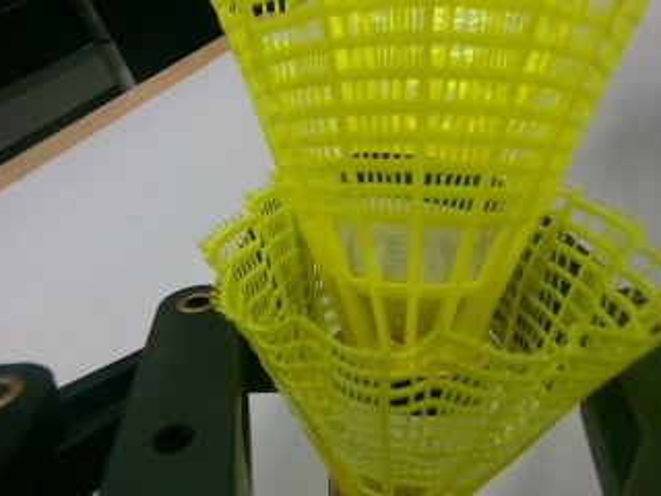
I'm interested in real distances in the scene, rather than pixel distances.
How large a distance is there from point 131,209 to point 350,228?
26.2 cm

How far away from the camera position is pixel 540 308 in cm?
8.6

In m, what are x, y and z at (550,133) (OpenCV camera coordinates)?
(0.028, -0.015, 0.055)

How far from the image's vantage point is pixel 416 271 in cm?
6.7

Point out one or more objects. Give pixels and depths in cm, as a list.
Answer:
- outer skirt (424, 412): 6.0 cm

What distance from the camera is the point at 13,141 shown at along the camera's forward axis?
1547 mm

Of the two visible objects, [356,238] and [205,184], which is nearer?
[356,238]

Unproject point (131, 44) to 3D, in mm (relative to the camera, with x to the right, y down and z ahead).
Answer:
(-832, -855, 1943)

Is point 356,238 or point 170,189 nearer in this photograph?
point 356,238

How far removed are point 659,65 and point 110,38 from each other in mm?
1776

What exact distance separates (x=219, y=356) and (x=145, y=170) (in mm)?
292

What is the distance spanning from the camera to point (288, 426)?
16.6 centimetres

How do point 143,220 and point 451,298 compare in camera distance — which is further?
point 143,220

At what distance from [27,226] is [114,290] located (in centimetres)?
11.2

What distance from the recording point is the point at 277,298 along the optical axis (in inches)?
3.43

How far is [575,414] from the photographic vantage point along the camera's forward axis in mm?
140

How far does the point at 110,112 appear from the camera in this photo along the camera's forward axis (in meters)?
0.477

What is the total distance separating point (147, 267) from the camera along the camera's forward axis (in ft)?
0.817
